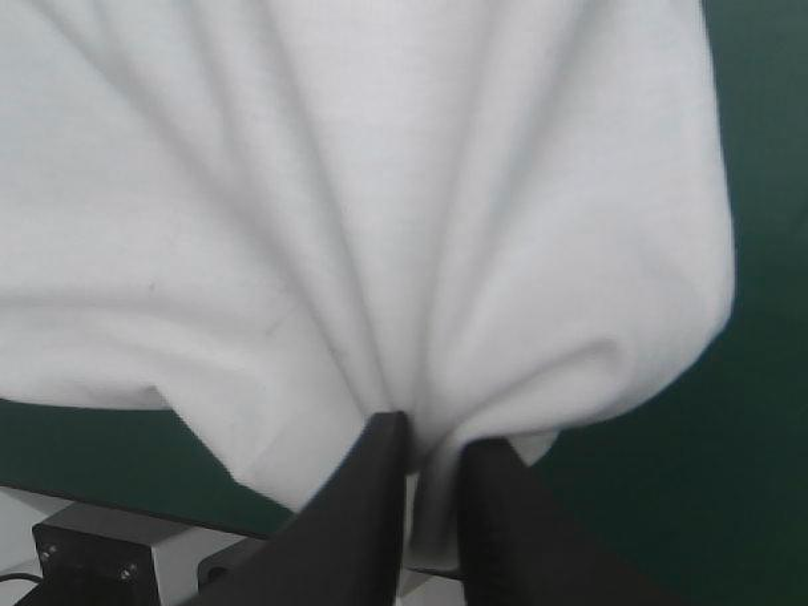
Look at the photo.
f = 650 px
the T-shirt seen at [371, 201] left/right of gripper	left
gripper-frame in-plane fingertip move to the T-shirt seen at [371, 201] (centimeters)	1.2 to the left / 4.3 up
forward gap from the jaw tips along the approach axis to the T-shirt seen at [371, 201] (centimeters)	2.7
